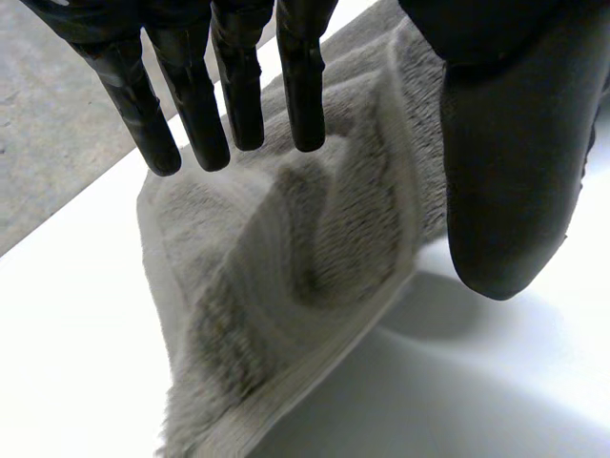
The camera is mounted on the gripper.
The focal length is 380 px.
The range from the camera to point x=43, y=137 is 52.4 cm.
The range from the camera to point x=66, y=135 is 54.0 cm.
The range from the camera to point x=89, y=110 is 55.3 cm.
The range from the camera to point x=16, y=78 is 49.5 cm.
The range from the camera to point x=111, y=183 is 51.6 cm.
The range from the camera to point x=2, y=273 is 42.9 cm.
